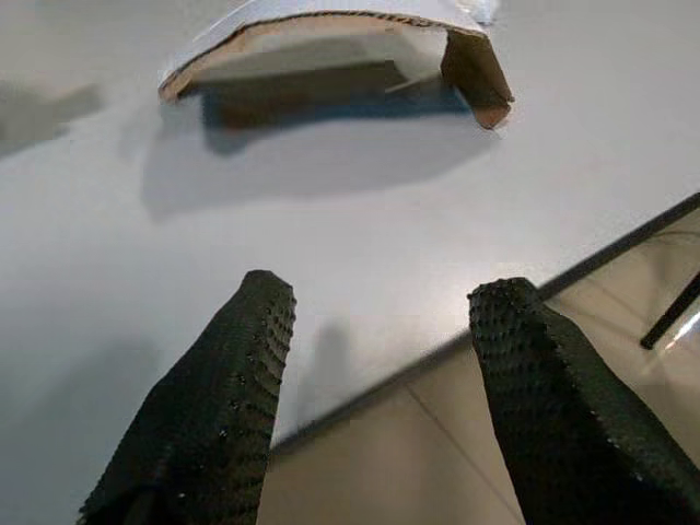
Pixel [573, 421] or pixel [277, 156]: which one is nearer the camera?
pixel [573, 421]
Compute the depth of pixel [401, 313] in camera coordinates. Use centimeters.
16.9
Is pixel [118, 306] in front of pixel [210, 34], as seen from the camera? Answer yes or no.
Yes.
